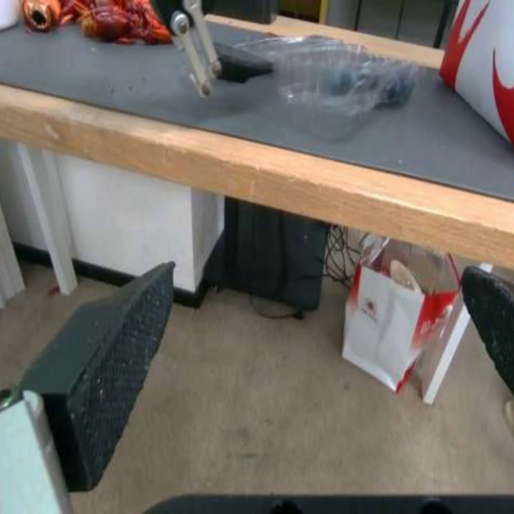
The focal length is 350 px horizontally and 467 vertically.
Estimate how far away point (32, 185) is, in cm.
109.6
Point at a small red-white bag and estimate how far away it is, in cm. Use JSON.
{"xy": [406, 284], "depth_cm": 108.8}
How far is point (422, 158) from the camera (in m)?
0.292
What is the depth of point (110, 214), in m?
1.203
